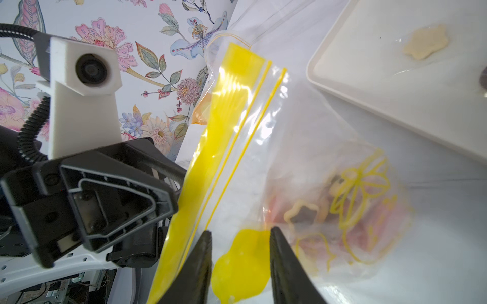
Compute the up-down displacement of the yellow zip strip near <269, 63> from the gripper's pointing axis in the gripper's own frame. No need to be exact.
Roughly 84 mm up.

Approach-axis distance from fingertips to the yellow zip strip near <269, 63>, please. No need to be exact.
Roughly 23 mm.

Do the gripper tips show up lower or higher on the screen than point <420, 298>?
The gripper tips are higher in the picture.

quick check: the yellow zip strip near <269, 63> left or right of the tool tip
Right!

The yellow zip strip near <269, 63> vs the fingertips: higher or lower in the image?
In the image, the yellow zip strip near <269, 63> appears higher than the fingertips.

